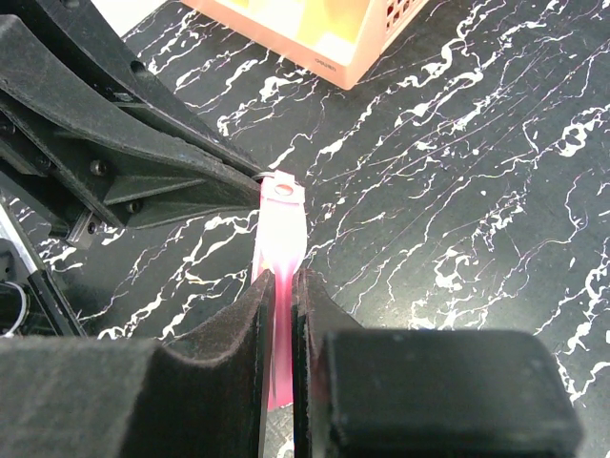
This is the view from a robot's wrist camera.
Question: Would you say the spot at 71,197 is behind the spot at 254,43, depth-wise, from the camera's view? Reply YES or NO.
Answer: NO

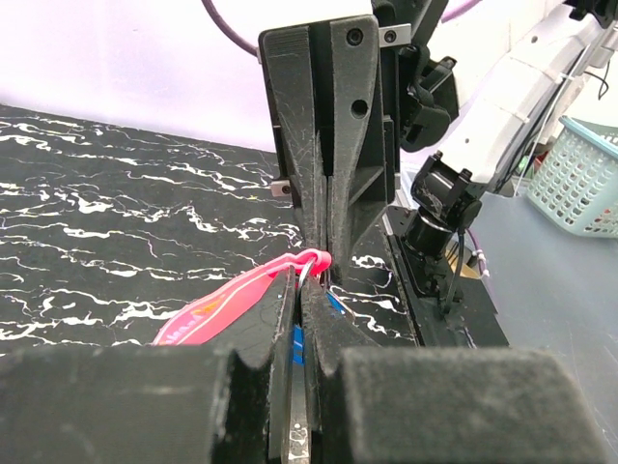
Question: Would you say the spot at 441,209 is behind the spot at 304,64, depth-wise, from the camera's view? Reply YES or NO.
Answer: YES

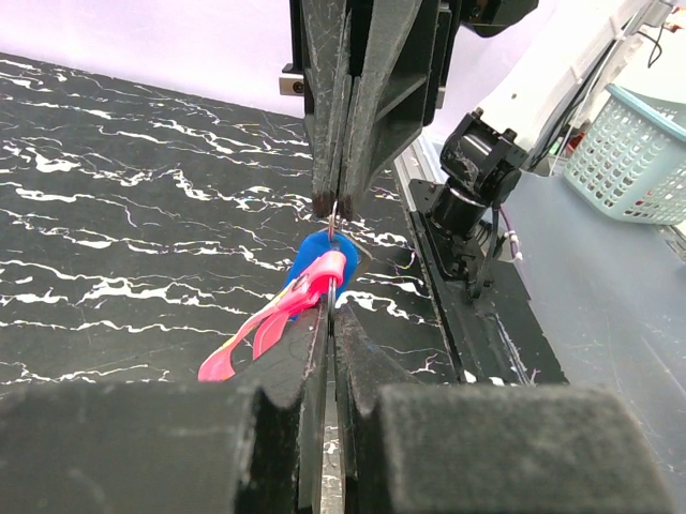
Question: Would you say the spot at 487,106 is behind the spot at 333,194, depth-wise, from the camera's view? Reply YES or NO.
Answer: YES

